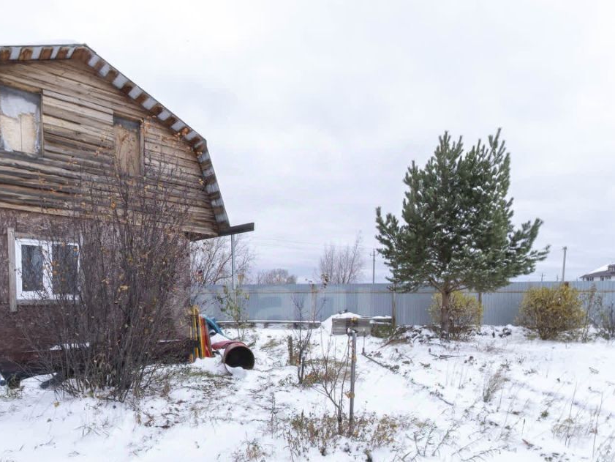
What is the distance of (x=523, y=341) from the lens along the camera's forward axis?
11.2 m

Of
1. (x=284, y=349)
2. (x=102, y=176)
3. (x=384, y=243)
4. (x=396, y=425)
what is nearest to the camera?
(x=396, y=425)

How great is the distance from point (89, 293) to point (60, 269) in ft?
1.56

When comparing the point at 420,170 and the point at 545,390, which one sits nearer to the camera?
the point at 545,390

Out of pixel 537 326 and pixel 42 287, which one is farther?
pixel 537 326

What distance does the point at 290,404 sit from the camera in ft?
17.0

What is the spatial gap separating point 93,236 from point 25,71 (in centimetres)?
355

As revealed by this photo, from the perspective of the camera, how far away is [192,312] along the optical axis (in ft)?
22.6

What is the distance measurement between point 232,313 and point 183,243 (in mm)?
9547

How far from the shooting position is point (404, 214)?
1101 centimetres

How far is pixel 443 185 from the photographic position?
10.7 m

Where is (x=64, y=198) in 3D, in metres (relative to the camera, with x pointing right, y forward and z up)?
(-3.80, 6.13, 0.50)

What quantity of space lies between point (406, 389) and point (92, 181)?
5345mm

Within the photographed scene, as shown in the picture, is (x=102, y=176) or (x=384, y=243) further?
(x=384, y=243)

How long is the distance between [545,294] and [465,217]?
311 centimetres

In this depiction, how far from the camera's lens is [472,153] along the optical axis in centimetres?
1047

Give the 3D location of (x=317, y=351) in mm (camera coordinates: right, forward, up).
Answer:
(208, 9702, -2816)

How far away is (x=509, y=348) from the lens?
10283 mm

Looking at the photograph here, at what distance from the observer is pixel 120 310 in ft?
15.3

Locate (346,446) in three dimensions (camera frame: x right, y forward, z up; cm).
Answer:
(35, 388, -201)

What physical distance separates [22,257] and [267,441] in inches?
182

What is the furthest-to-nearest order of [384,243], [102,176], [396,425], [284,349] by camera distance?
[384,243] → [284,349] → [102,176] → [396,425]

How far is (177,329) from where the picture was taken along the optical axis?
616 cm
